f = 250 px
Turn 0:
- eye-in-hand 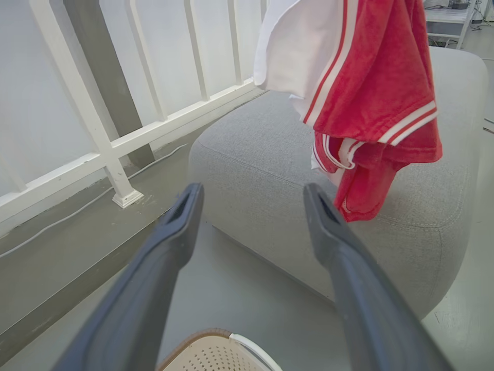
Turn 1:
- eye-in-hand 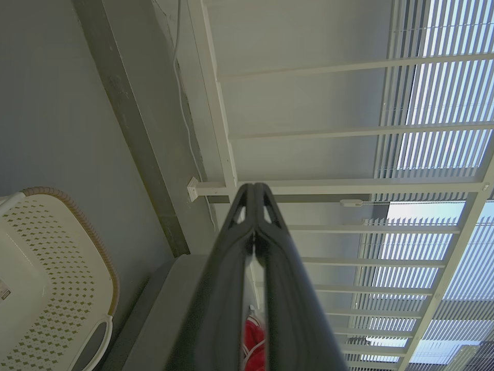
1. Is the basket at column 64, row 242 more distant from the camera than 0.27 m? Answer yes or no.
Yes.
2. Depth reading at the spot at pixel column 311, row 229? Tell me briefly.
Roughly 1.005 m.
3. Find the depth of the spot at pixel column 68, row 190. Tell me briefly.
Roughly 0.527 m from the viewpoint.
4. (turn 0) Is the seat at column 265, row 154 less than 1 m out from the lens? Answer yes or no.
Yes.
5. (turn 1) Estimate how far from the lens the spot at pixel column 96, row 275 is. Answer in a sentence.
It's roughly 0.465 m from the lens.
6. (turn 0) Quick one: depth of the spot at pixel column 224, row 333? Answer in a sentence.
That's 0.412 m.
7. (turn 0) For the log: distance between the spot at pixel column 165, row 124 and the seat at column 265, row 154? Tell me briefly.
Roughly 0.464 m.
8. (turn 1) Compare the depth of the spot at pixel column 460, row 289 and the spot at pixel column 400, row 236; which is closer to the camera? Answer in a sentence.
The spot at pixel column 400, row 236 is nearer.
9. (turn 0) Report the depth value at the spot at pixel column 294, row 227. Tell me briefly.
Maybe 0.442 m.
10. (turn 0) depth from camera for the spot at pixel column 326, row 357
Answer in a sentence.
The depth is 0.504 m.
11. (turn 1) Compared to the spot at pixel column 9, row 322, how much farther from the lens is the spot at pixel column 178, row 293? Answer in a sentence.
Depth difference is 0.270 m.
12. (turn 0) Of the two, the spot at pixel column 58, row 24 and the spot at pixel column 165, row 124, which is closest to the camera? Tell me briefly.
The spot at pixel column 58, row 24, I think.
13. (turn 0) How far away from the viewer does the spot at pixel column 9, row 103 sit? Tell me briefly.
Roughly 0.665 m from the viewpoint.
